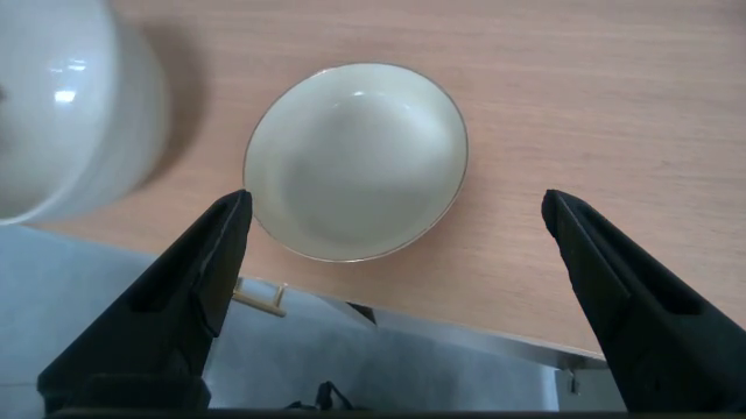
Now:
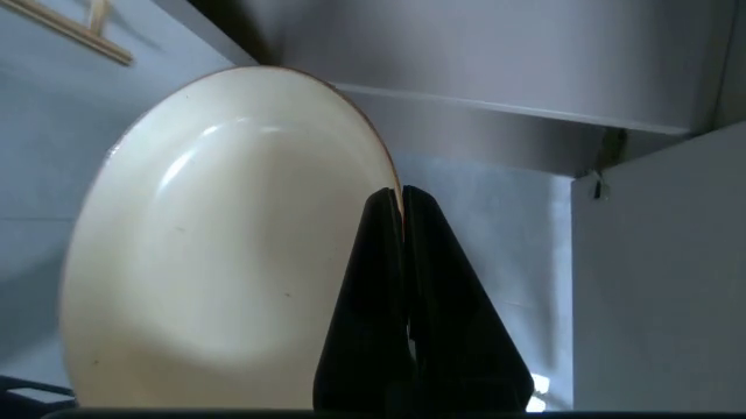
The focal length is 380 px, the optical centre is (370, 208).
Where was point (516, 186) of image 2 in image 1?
[512, 368]
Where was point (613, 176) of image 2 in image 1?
[583, 377]
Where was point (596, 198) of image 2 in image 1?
[572, 392]
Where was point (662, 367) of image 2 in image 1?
out of view
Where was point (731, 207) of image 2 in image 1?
out of view
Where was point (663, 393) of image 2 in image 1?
out of view
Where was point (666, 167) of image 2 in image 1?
[610, 381]
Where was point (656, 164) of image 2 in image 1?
[605, 378]
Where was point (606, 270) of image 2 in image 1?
out of view
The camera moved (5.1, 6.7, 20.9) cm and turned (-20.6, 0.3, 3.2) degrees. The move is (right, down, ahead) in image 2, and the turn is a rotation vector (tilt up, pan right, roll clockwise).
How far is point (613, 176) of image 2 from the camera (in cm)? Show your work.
Match in image 1: (583, 377)
Lens distortion: small
Without the rotation = (583, 377) rotated by (20.6, -0.3, -3.2) degrees = (568, 219)
Shift in x = 568 − 613 = -45 px
Pixels from centre = 568 − 370 = 198 px
Depth = (focal length × move right − pixels from centre × move ahead) / shift = (380 × 5.1 − 198 × 20.9) / (-45) = (1938 − 4138.2) / (-45) = -2200.2 / (-45) = 48.9 cm
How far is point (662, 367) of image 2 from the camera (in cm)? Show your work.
Match in image 1: out of view, so can't triangulate
Estimated depth ≈ 38.2 cm
